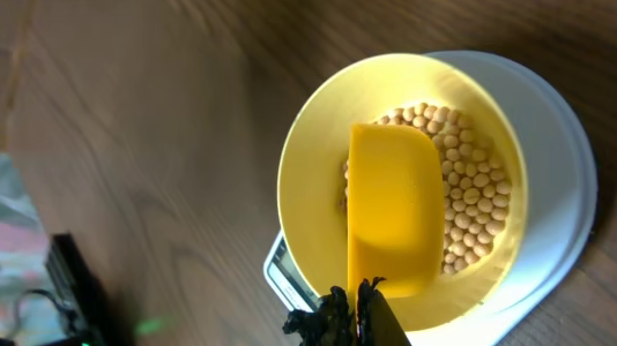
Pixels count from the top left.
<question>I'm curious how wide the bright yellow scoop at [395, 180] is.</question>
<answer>Measured across, the bright yellow scoop at [395, 180] comes to 2.9 centimeters.</answer>
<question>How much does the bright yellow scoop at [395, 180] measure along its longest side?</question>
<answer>The longest measurement of the bright yellow scoop at [395, 180] is around 5.4 centimeters.</answer>
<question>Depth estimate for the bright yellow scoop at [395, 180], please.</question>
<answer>The bright yellow scoop at [395, 180] sits 11.3 centimeters from the camera.</answer>
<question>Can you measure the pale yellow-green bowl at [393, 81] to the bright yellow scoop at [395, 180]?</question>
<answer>A string stretched from the pale yellow-green bowl at [393, 81] to the bright yellow scoop at [395, 180] would measure 7.6 centimeters.</answer>
